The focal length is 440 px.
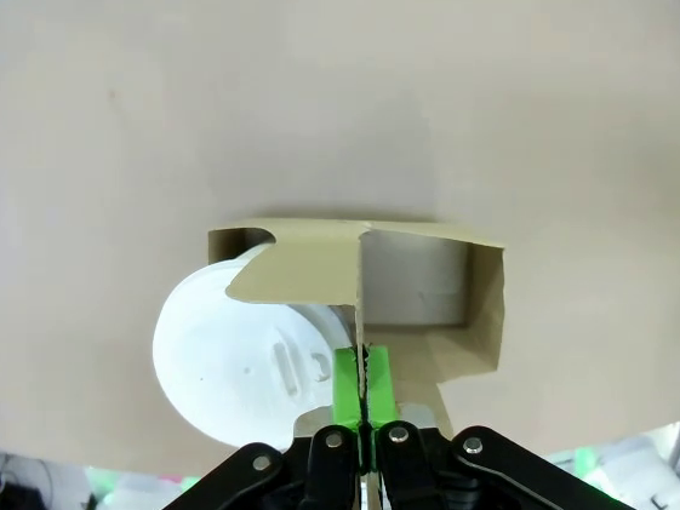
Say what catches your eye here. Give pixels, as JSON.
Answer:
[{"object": "carrier", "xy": [313, 265]}]

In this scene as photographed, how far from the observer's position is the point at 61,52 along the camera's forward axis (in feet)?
1.232

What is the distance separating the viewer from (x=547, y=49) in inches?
14.94

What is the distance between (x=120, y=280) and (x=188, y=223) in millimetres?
98

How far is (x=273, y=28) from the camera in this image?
37.8 cm

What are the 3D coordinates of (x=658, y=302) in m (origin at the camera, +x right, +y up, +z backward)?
(0.377, -0.052, -0.423)

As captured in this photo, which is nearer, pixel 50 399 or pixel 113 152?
pixel 113 152

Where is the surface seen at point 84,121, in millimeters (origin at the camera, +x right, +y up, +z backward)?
(-264, 141, -389)

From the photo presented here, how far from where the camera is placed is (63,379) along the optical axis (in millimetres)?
433

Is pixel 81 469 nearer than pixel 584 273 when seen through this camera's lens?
No

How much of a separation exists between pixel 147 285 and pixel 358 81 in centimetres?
28.6

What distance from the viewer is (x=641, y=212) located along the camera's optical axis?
0.405 meters

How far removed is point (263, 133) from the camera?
39.5cm

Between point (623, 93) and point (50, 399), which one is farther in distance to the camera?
point (50, 399)

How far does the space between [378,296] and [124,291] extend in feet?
0.854

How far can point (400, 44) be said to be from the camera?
1.251 ft

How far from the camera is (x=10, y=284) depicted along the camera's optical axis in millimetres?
415

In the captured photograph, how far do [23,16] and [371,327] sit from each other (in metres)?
0.539
